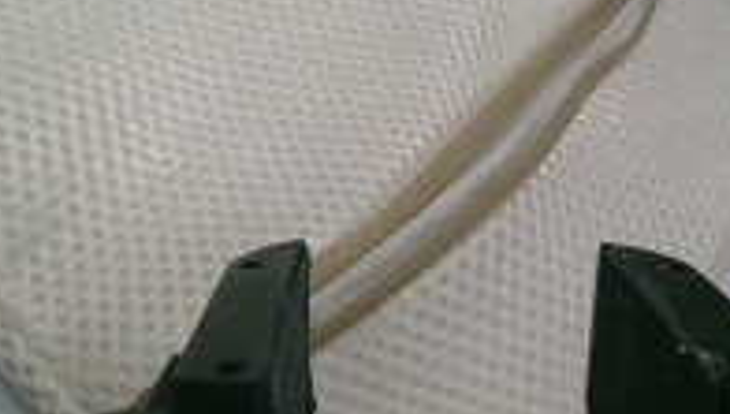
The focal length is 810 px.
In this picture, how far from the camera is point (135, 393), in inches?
Roughly 6.4 inches.

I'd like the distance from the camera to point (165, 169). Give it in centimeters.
Roughly 18.7 centimeters.

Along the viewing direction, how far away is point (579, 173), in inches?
Roughly 8.6 inches.

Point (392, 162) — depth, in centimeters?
Roughly 20.2 centimeters.

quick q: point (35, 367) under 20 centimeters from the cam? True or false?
True.

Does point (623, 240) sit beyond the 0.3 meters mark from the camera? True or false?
False.

